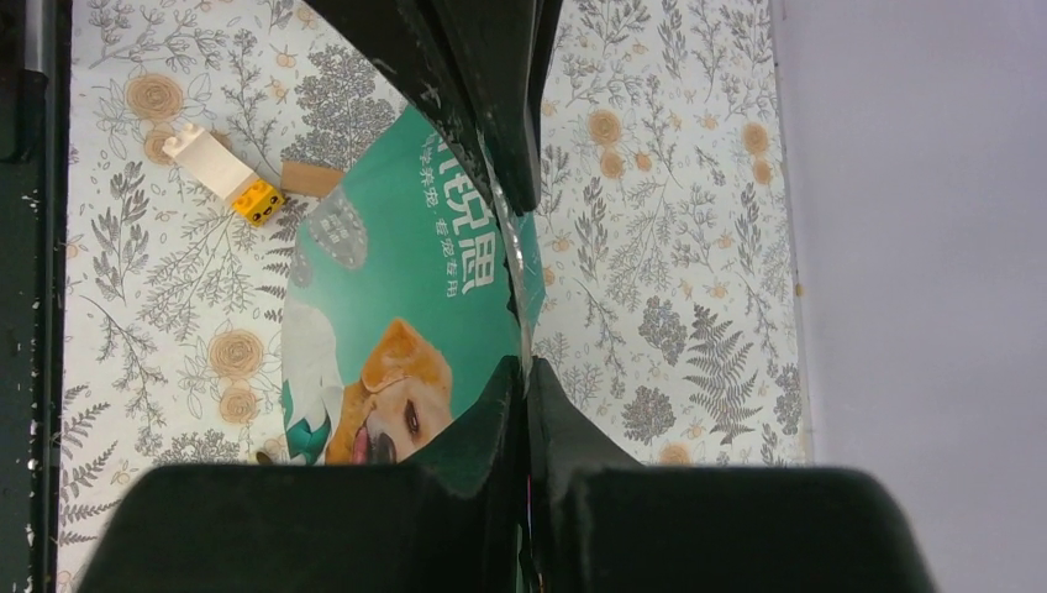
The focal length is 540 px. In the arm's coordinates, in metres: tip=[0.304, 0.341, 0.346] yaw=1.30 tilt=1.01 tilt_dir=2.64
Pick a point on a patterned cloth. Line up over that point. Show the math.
Patterned cloth: at (667, 330)
Where the gripper would land: (396, 357)
Error right in the picture ~ 0.281 m
Error up in the picture ~ 0.027 m
Picture right, in the arm's axes = (cos(yaw), sin(yaw)) = (cos(1.30), sin(1.30)) = (0.267, 0.964)
Picture up, in the arm's axes = (-sin(yaw), cos(yaw)) = (-0.964, 0.267)
Move = error right * picture right + error up * picture up = 0.281 * (0.267, 0.964) + 0.027 * (-0.964, 0.267) = (0.049, 0.278) m
Goal = tip + move = (0.304, 0.341) + (0.049, 0.278) = (0.353, 0.619) m
Distance to move = sqrt(0.049**2 + 0.278**2) = 0.282 m
Lined up before moving (within 0.02 m)? 0.282 >= 0.02, so no
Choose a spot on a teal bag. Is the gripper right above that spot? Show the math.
Teal bag: at (401, 330)
Where the gripper would land: (396, 357)
Error right in the picture ~ -0.026 m
Error up in the picture ~ 0.014 m
Picture right, in the arm's axes = (cos(yaw), sin(yaw)) = (cos(1.30), sin(1.30)) = (0.267, 0.964)
Picture up, in the arm's axes = (-sin(yaw), cos(yaw)) = (-0.964, 0.267)
Move = error right * picture right + error up * picture up = -0.026 * (0.267, 0.964) + 0.014 * (-0.964, 0.267) = (-0.020, -0.021) m
Goal = tip + move = (0.304, 0.341) + (-0.020, -0.021) = (0.284, 0.320) m
Distance to move = sqrt((-0.020)**2 + (-0.021)**2) = 0.029 m
Lined up (within 0.02 m)? 0.029 >= 0.02, so no
